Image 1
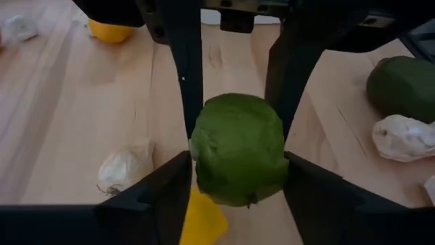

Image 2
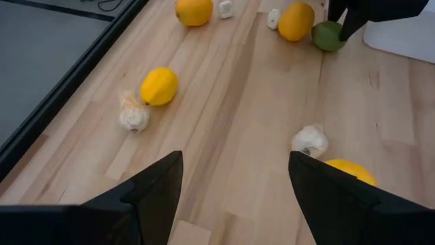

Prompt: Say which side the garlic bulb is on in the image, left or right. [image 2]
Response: left

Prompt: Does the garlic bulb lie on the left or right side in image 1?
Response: right

